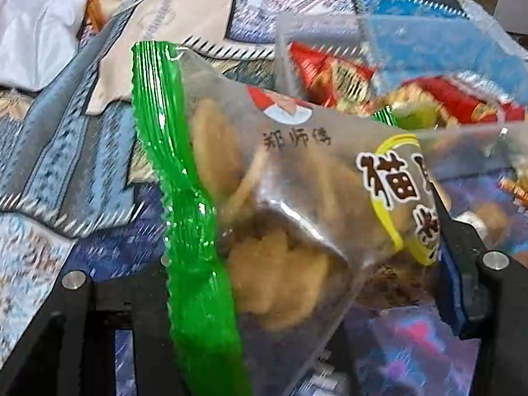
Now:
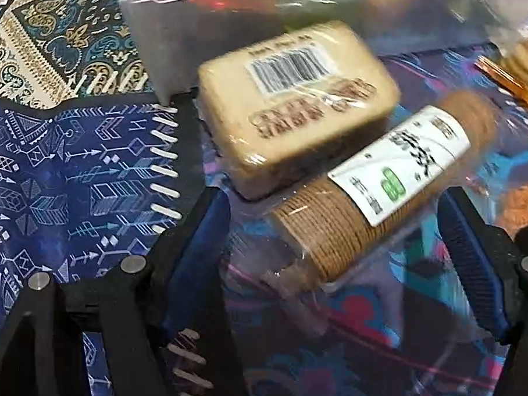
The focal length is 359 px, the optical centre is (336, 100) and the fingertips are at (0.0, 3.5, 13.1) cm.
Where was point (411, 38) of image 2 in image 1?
[458, 167]
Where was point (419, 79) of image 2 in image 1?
[462, 195]
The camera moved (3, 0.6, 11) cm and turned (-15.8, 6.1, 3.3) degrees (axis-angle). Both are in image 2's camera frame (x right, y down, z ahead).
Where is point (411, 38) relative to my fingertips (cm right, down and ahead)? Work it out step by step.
In image 1: (458, 167)
Lens distortion: too large to triangulate
Estimated depth ≈ 20.2 cm
Right of the camera = (x - centre x) * depth / focal length = (411 - 336) * 20.2 / 359 = 4.2 cm
Down from the camera = (y - centre y) * depth / focal length = (38 - 100) * 20.2 / 359 = -3.5 cm
From the fingertips = (right, down, depth) - fingertips = (4.2, -3.5, 20.2) - (0.0, 3.5, 13.1) = (4.2, -7.0, 7.1) cm
Between the fingers? no
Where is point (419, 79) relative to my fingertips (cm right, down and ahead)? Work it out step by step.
In image 1: (462, 195)
Lens distortion: too large to triangulate
Estimated depth ≈ 20.2 cm
Right of the camera = (x - centre x) * depth / focal length = (419 - 336) * 20.2 / 359 = 4.7 cm
Down from the camera = (y - centre y) * depth / focal length = (79 - 100) * 20.2 / 359 = -1.2 cm
From the fingertips = (right, down, depth) - fingertips = (4.7, -1.2, 20.2) - (0.0, 3.5, 13.1) = (4.7, -4.7, 7.1) cm
Between the fingers? no
